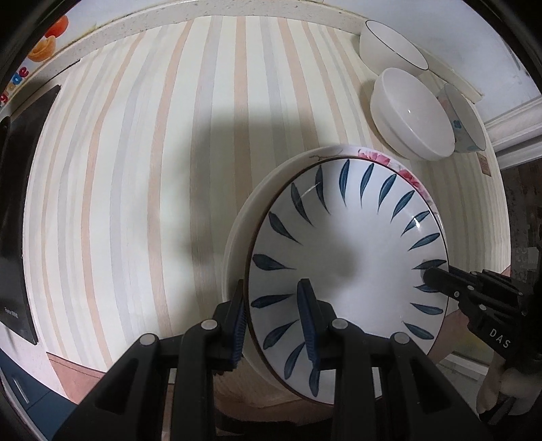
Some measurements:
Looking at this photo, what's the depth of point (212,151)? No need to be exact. 17 centimetres.
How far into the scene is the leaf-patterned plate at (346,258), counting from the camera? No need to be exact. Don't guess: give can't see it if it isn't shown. 17 centimetres.
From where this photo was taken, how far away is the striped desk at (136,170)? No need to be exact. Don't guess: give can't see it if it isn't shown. 15 centimetres.
